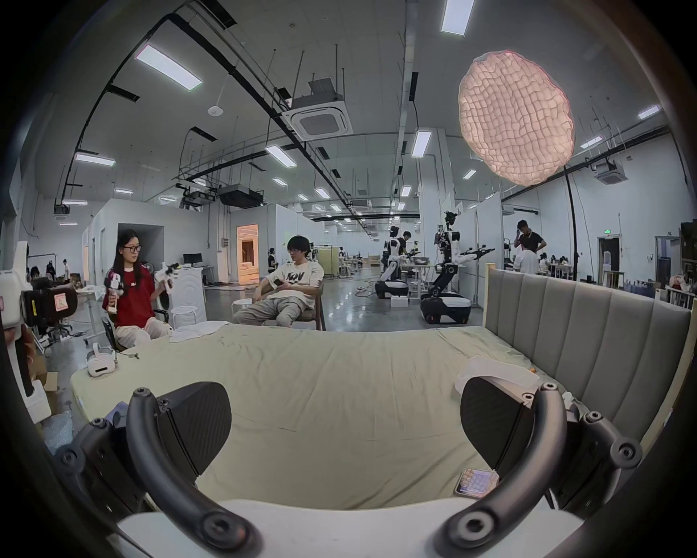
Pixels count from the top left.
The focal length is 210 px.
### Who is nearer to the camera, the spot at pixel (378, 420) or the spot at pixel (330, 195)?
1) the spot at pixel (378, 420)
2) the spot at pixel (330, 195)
1

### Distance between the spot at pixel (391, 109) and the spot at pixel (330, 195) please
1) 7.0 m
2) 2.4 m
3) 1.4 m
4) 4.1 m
4

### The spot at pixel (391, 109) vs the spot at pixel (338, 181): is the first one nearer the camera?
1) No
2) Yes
2

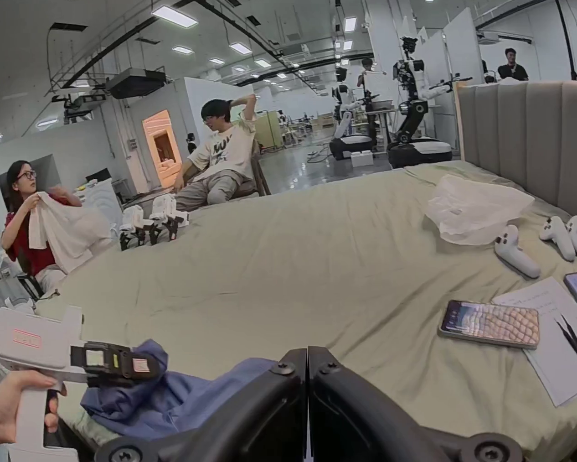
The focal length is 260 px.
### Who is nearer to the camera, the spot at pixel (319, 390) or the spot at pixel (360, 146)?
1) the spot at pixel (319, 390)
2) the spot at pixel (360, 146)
1

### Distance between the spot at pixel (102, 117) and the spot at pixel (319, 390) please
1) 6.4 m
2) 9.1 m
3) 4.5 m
2

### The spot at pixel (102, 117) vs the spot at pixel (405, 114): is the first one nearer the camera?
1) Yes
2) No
2

